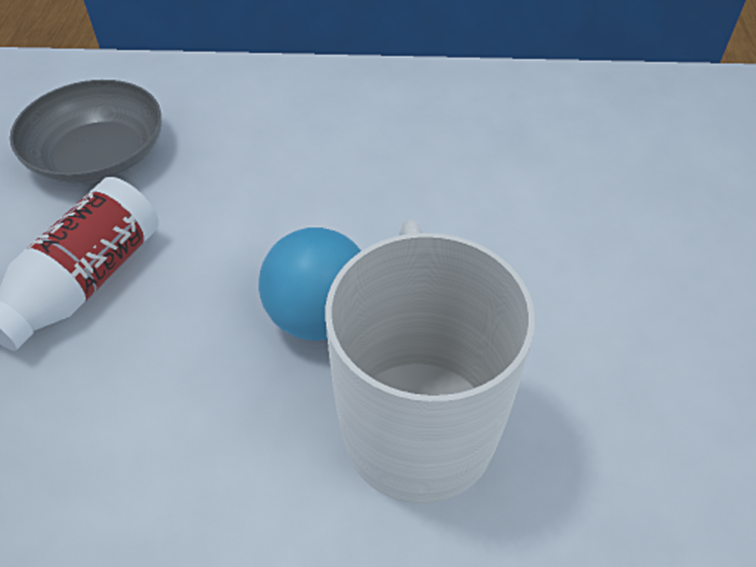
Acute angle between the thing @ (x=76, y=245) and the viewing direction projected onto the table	29°
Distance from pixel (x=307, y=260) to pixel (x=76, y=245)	0.147 meters
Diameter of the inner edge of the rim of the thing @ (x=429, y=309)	0.087 meters
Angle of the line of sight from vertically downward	39°
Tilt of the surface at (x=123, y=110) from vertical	53°
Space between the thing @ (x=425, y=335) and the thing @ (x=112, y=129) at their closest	0.215 meters
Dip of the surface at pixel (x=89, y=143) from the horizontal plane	0°
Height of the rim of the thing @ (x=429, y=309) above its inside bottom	0.107 meters
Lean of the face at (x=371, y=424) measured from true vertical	1°
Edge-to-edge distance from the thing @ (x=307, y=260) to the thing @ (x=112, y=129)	0.144 meters
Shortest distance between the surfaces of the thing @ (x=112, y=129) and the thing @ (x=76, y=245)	0.017 meters
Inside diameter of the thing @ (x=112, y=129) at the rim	0.102 meters
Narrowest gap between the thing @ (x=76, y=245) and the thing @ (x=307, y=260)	0.092 meters
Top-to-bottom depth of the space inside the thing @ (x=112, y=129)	0.023 meters
